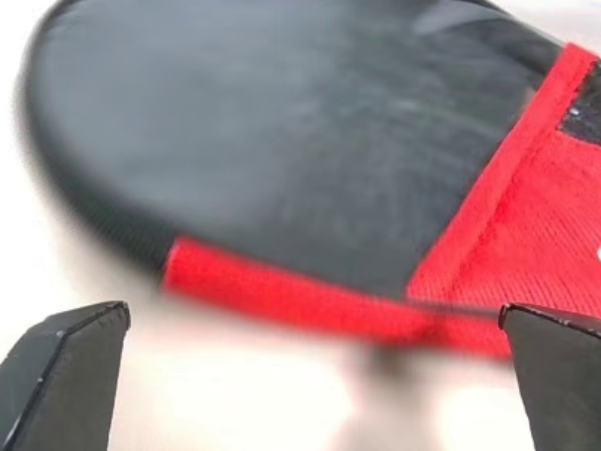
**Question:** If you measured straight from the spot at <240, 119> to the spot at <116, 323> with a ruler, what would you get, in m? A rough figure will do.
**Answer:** 0.09 m.

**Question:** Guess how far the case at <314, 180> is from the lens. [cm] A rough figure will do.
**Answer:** 15 cm.

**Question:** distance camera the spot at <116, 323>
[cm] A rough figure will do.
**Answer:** 9 cm.

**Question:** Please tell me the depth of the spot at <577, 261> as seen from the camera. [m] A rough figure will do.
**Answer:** 0.14 m.

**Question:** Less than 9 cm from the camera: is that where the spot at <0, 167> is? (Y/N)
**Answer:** N.

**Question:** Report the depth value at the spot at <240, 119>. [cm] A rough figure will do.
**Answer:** 17 cm.

